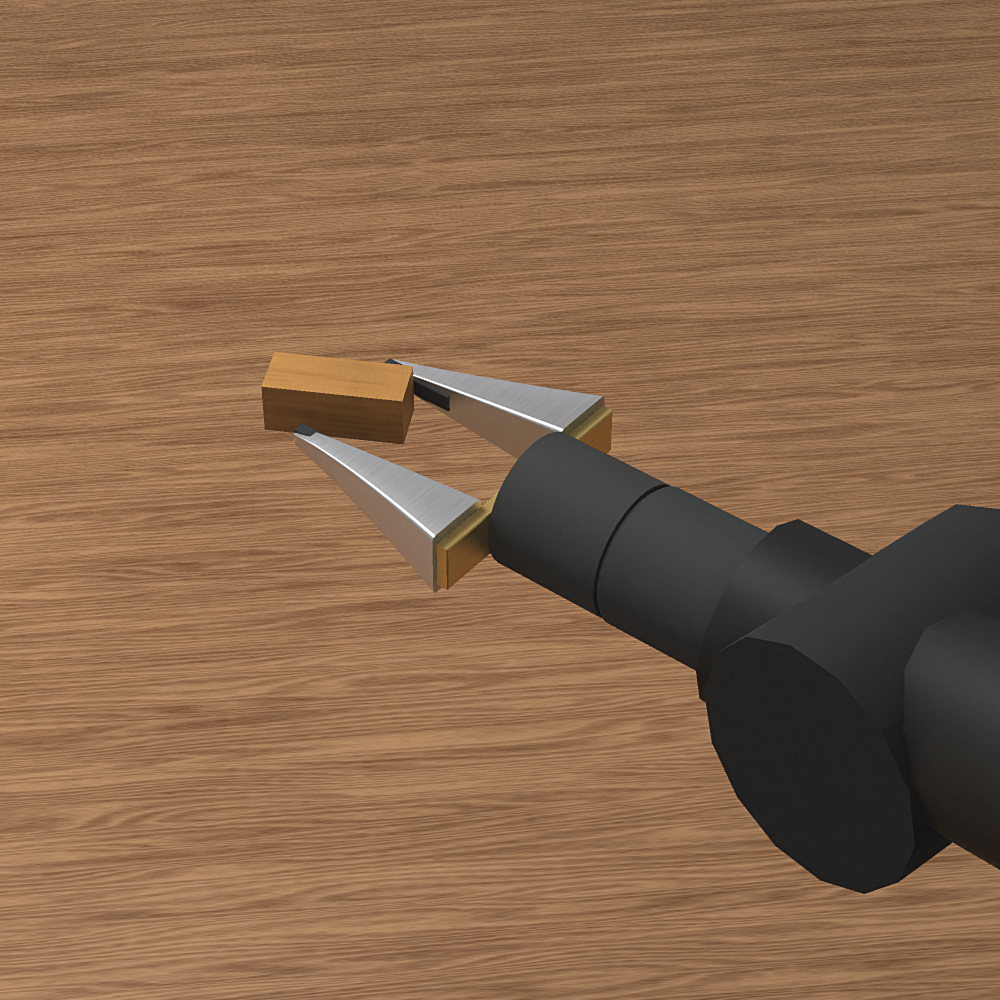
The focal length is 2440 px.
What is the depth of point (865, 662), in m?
0.854
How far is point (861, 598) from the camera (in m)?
0.880
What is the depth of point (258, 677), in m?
2.266
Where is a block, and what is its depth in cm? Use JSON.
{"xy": [338, 397], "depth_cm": 103.0}
